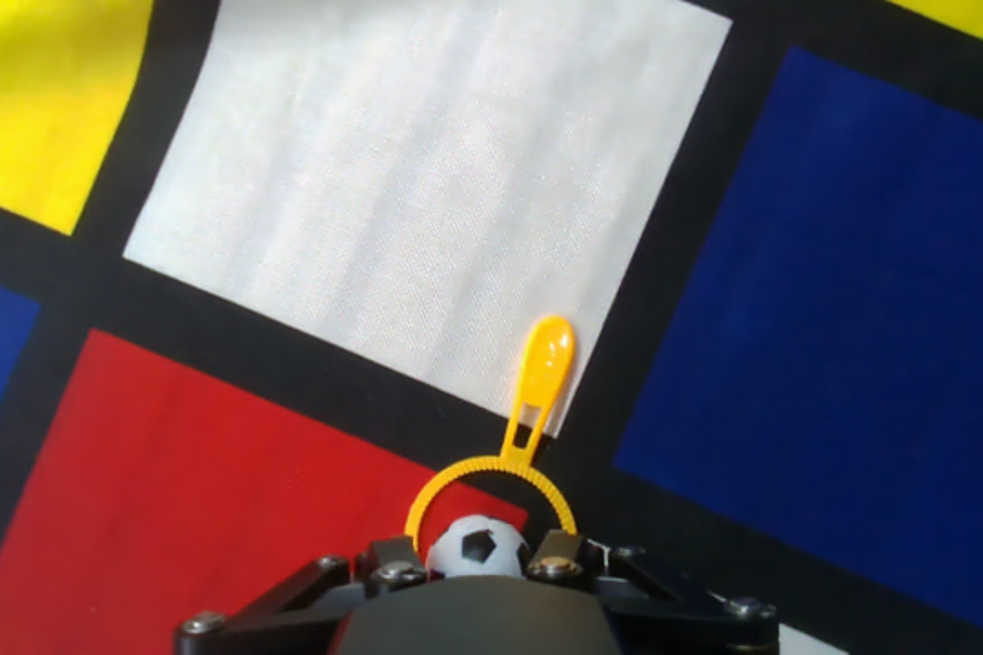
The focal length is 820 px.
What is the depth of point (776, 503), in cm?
28.2
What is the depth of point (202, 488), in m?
0.291
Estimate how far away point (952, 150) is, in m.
0.283
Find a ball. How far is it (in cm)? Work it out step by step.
Position in the image: (479, 546)
Opposite edges: (432, 545), (526, 545)
Span in the image = 526 - 432 = 94 px
True span: about 3.0 cm
Distance = focal length * true span / span in the image = 820 * 3.0 / 94 = 26.2 cm
